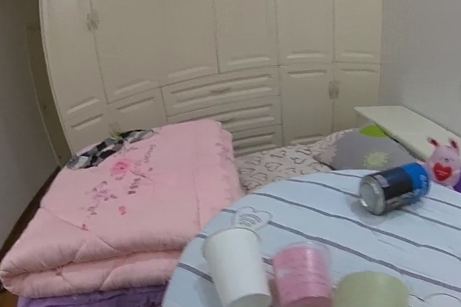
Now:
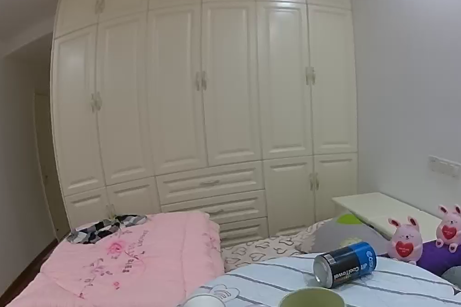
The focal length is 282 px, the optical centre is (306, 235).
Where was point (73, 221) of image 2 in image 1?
[73, 146]
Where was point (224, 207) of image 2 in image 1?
[236, 114]
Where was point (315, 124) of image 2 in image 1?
[337, 31]
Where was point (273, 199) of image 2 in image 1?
[290, 107]
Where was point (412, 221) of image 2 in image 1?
[453, 143]
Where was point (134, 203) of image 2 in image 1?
[139, 117]
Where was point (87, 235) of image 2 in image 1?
[88, 159]
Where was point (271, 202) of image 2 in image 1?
[287, 109]
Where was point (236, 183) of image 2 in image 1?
[250, 90]
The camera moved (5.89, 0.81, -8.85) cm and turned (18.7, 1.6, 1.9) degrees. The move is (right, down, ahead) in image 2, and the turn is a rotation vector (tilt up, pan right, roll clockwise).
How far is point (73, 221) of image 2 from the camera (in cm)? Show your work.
Same point in image 1: (73, 146)
Lens distortion: too large to triangulate
Depth ≈ 156.3 cm
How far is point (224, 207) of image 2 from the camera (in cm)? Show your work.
Same point in image 1: (236, 114)
Lens distortion: too large to triangulate
Depth ≈ 198.9 cm
